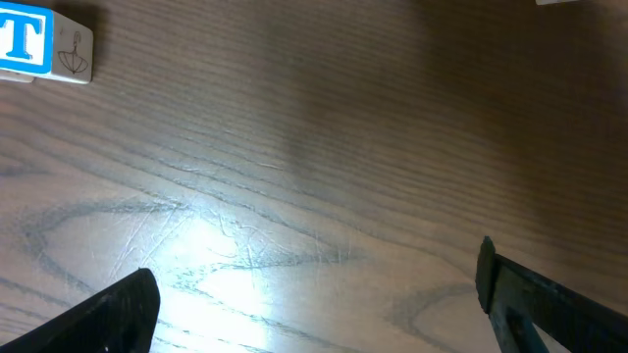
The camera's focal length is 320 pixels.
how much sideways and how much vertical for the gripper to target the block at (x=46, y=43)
left: 12.4 cm, then up: 6.6 cm

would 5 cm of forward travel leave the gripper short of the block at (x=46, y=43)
yes

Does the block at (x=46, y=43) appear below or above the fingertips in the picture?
above

